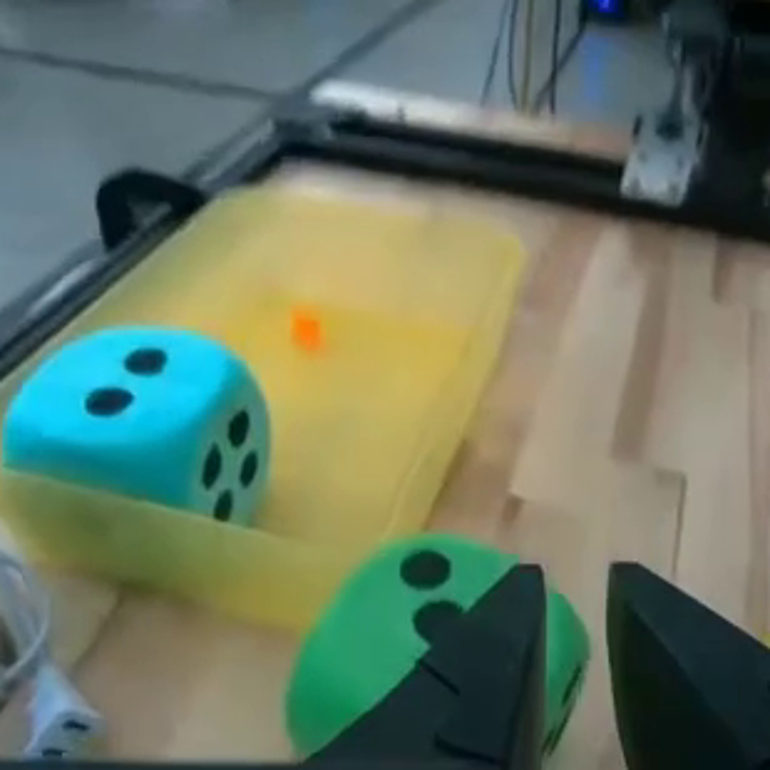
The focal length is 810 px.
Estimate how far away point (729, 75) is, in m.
0.55
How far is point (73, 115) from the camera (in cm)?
286.8
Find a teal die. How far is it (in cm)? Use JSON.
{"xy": [140, 425], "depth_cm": 30.0}
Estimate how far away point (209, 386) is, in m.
0.32
